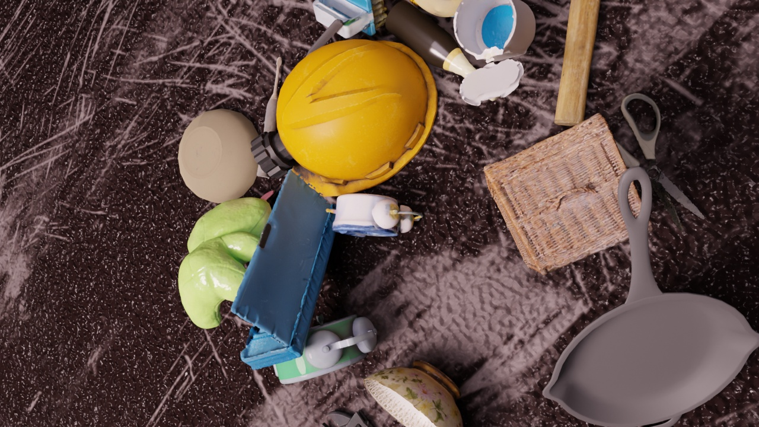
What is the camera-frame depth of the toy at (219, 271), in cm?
77.6
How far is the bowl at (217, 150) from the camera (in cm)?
85.9
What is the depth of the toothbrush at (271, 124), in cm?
83.2
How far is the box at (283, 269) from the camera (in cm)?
69.3
